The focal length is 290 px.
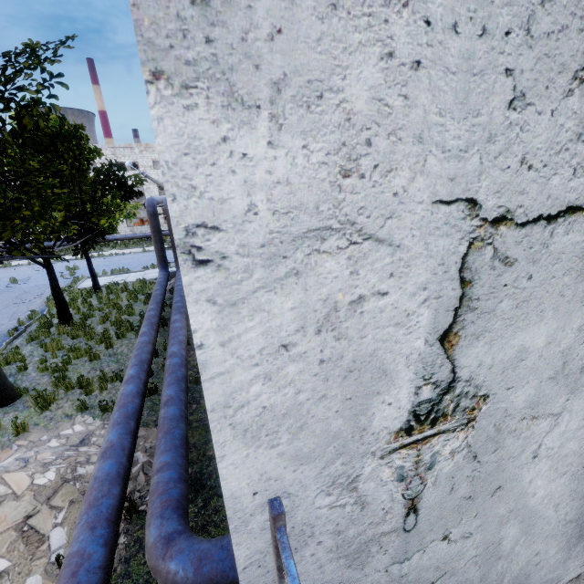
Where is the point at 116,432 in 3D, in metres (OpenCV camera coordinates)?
(-3.32, 2.65, 5.52)

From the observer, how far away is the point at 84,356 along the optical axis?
35.0ft

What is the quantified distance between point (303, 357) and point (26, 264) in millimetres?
35911

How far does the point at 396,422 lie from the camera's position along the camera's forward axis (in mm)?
1698

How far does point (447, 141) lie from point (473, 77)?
256mm

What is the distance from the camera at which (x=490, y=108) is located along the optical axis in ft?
4.16

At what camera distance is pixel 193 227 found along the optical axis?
3.35 feet

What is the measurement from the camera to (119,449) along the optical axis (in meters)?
5.18

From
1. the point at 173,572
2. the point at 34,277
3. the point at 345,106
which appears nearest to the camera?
the point at 345,106

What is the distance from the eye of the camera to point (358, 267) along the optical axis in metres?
1.29

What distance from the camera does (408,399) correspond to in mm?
1671

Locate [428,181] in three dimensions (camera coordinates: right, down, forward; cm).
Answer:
(60, -48, 128)

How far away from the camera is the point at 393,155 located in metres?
1.19

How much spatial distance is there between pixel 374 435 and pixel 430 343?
24.2 inches

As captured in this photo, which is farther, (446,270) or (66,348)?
(66,348)

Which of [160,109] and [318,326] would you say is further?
[318,326]

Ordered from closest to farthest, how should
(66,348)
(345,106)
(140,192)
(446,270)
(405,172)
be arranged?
1. (345,106)
2. (405,172)
3. (446,270)
4. (66,348)
5. (140,192)

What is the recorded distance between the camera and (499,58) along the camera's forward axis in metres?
1.21

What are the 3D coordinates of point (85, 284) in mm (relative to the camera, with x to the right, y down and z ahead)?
(-14145, -531, 19984)

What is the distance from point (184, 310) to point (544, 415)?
1101cm

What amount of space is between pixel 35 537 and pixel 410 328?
653cm

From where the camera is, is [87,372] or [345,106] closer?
[345,106]

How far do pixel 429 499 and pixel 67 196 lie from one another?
40.2 feet
